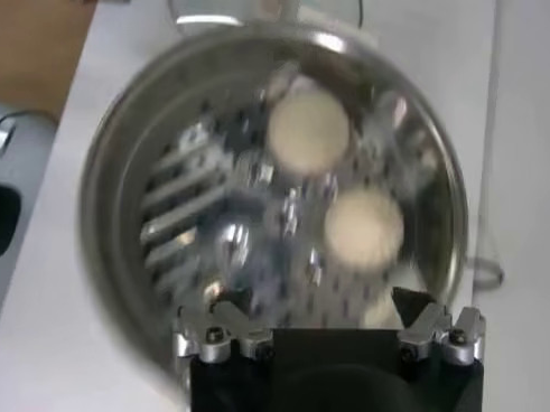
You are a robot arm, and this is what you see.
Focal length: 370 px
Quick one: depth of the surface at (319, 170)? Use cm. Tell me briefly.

The distance between the lens and the surface at (319, 170) is 33.5 centimeters.

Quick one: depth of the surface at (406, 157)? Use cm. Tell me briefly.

The distance between the lens and the surface at (406, 157) is 32.1 centimeters.

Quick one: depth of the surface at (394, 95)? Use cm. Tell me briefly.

The distance between the lens and the surface at (394, 95) is 30.0 centimeters.

